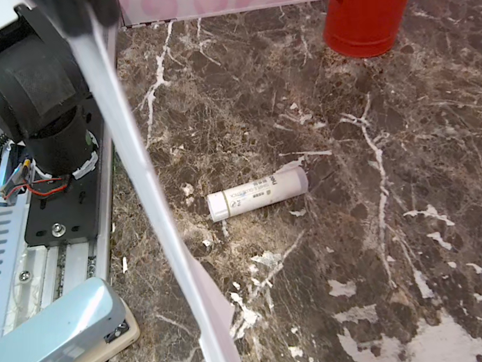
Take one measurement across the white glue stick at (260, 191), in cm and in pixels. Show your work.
True size ≈ 9.8 cm
Edge pixels: (209, 209), (306, 177)
Size in the image = sqrt((306 - 209)^2 + (209 - 177)^2) = 102 px
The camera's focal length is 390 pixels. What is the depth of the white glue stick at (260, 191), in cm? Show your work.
Distance from the camera = focal length * true size / size in the image = 390 * 9.8 / 102 = 37.5 cm
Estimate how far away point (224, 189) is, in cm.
40.2
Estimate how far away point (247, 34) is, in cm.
53.8
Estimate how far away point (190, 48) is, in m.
0.532
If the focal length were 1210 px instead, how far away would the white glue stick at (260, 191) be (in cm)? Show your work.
Distance from the camera = focal length * true size / size in the image = 1210 * 9.8 / 102 = 116.3 cm
